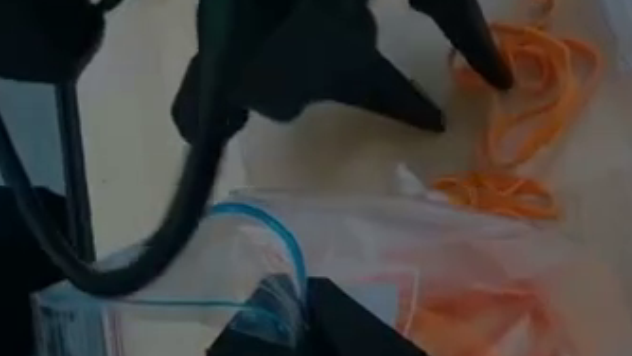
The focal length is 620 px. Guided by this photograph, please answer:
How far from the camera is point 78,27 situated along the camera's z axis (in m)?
0.17

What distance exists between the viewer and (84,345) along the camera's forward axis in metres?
0.36

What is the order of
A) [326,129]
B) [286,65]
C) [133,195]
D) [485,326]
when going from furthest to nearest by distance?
[133,195]
[326,129]
[485,326]
[286,65]

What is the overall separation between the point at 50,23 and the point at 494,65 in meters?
0.18

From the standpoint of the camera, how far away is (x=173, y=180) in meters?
0.36

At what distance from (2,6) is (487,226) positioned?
0.673 feet

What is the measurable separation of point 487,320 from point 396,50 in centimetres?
14.0

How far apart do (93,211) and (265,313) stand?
1.107ft

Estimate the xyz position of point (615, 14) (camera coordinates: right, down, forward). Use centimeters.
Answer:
(12.3, -6.8, 27.4)

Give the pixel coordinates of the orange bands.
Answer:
[485, 334]

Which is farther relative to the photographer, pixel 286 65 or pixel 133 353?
pixel 133 353

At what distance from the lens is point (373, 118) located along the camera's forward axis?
313mm

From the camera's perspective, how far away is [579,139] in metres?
0.27

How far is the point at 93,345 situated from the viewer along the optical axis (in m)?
0.36

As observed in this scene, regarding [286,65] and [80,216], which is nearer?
[286,65]

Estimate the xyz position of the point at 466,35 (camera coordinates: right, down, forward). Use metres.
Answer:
(0.058, -0.056, 0.254)

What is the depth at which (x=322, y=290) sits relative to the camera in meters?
0.09

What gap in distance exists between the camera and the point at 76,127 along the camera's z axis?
415 millimetres
